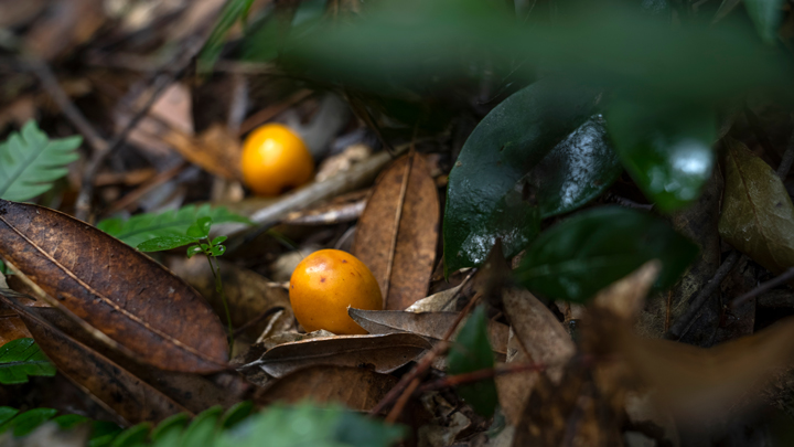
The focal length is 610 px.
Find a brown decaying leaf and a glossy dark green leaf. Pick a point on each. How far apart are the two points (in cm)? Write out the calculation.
Brown decaying leaf: pixel (152, 376), depth ≈ 21.1 cm
Glossy dark green leaf: pixel (505, 168), depth ≈ 22.3 cm
Difference in the image plane ≈ 14.5 cm
Depth difference = 22.3 − 21.1 = 1.2 cm
Straight-line distance = √(difference in the image plane² + depth difference²) = √(14.5² + 1.2²) = 14.5 cm
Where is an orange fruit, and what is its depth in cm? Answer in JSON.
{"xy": [332, 291], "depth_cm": 23.8}
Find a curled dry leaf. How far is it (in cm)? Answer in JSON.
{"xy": [344, 353], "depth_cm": 22.9}
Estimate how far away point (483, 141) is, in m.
0.228
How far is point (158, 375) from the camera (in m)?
0.211
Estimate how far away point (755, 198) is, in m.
0.222
